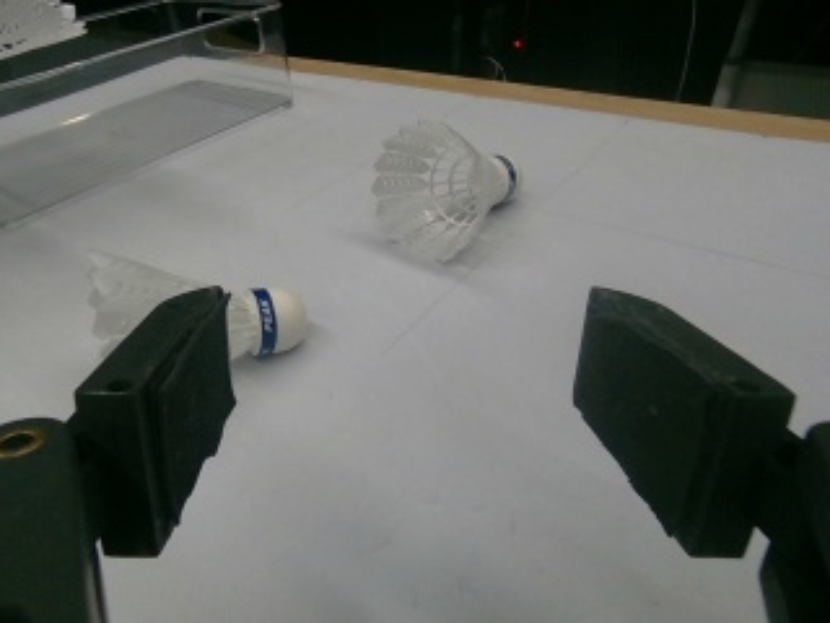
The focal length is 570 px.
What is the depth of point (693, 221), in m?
0.27
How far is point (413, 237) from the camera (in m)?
0.27
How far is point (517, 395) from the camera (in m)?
0.20
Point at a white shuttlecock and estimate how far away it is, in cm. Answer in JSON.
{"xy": [442, 183], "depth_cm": 26.7}
